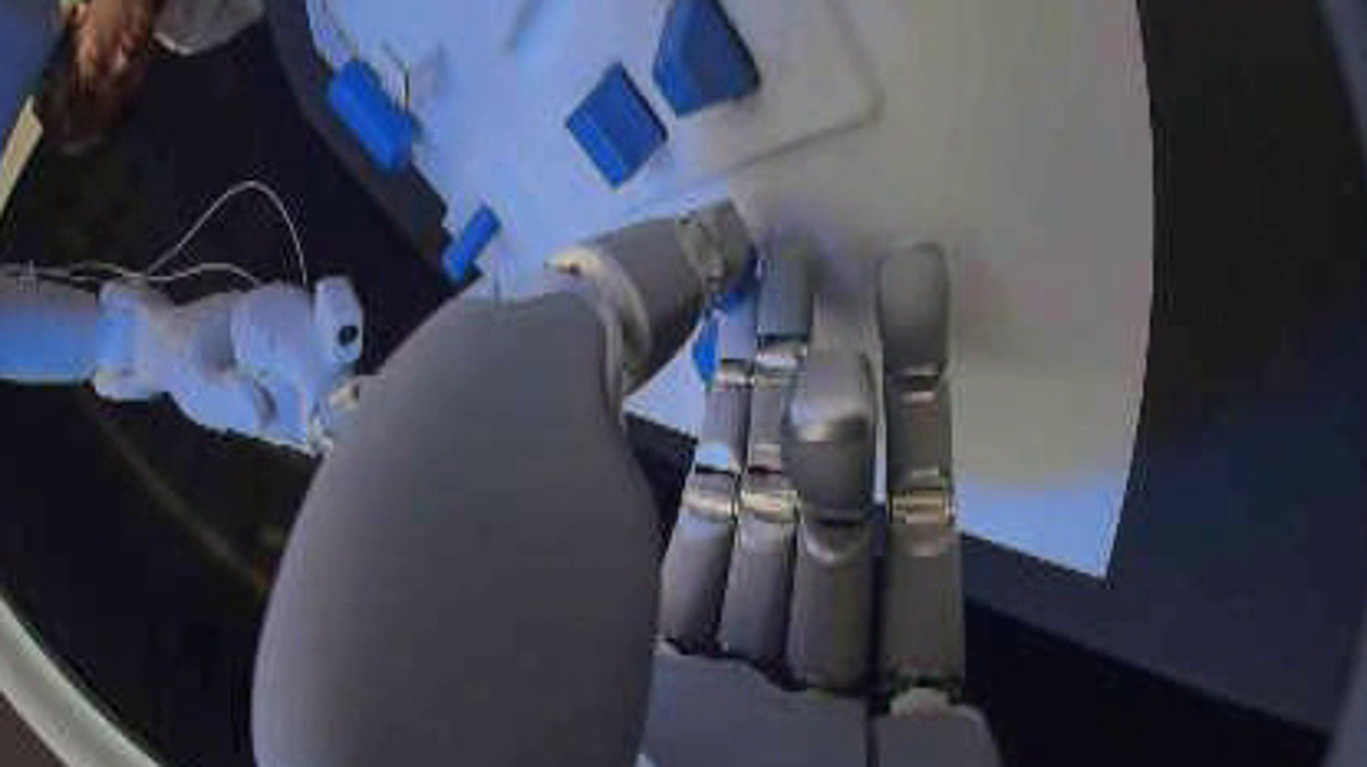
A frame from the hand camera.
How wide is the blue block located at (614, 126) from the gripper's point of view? 2.0cm
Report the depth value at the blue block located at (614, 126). 10.5cm
